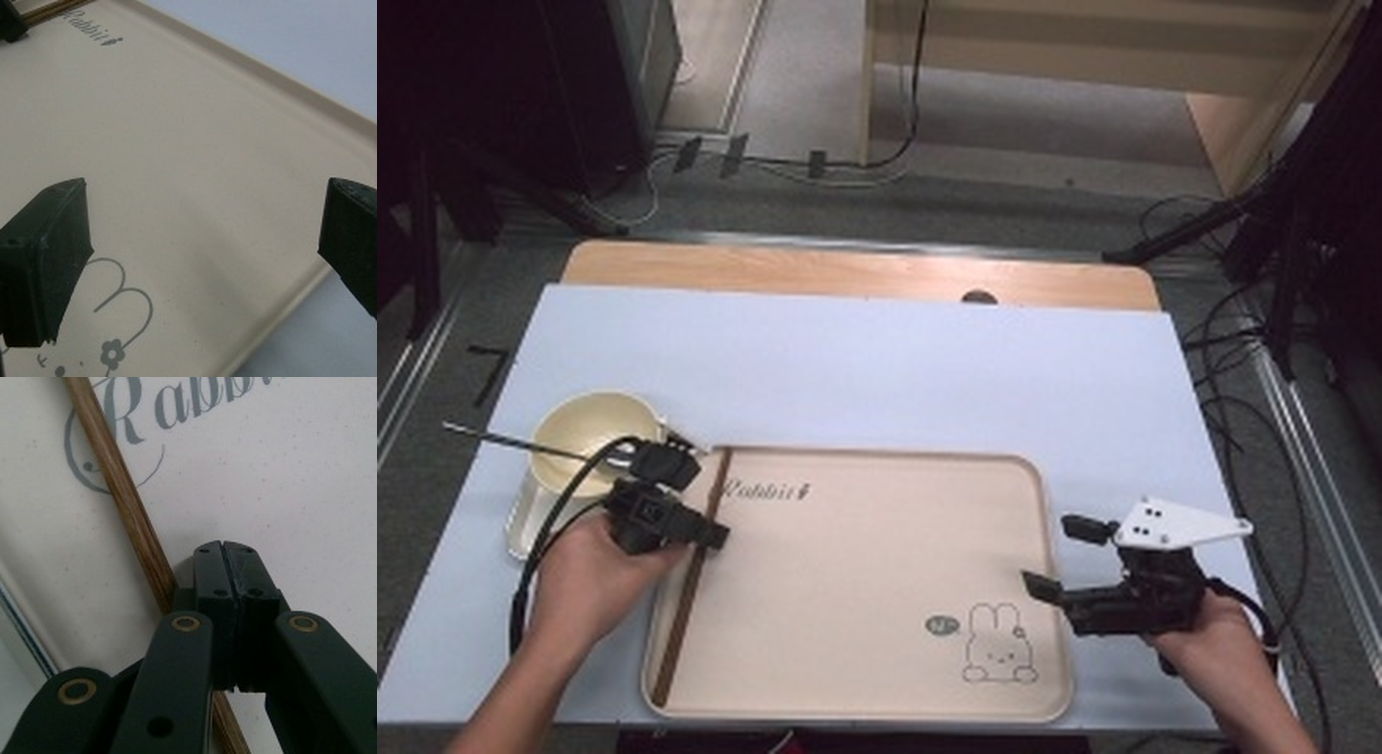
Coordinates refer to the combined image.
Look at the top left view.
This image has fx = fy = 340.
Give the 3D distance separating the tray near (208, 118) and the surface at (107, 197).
approximately 8.5 centimeters
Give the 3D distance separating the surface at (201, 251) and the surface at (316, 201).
approximately 6.8 centimeters
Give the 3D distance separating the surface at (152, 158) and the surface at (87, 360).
approximately 11.8 centimeters
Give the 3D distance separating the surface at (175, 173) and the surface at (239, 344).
approximately 10.1 centimeters
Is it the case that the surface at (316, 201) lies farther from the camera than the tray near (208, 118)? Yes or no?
no
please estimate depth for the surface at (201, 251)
approximately 17.4 centimeters
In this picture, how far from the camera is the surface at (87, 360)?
approximately 14.8 centimeters
